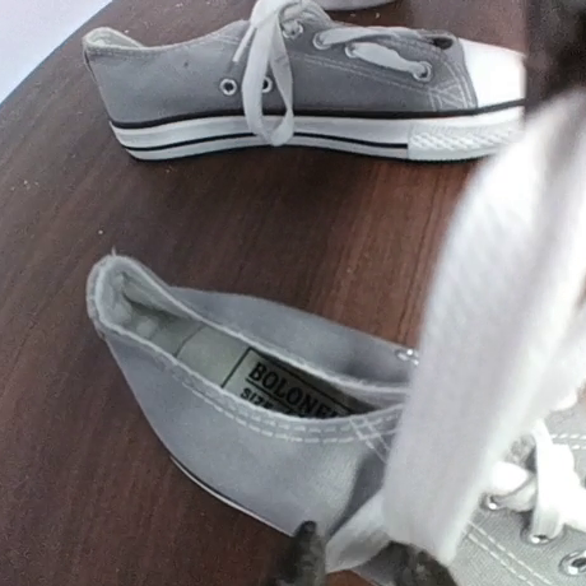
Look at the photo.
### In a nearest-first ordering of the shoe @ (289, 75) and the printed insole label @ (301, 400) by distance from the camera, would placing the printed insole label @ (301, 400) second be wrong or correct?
wrong

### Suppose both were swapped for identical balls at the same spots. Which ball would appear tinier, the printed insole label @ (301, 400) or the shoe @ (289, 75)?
the shoe

